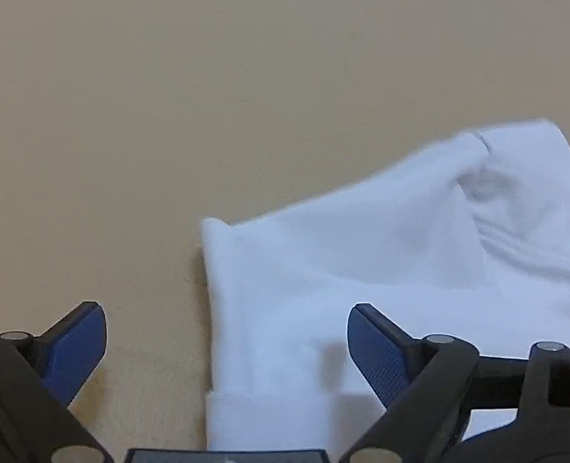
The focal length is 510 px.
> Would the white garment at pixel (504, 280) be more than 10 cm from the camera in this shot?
Yes
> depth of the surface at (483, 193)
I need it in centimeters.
22.9 cm
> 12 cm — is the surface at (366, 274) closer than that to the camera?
No
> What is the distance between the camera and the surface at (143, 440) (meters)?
0.179 m
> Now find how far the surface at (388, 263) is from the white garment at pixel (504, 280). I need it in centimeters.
5.5 cm
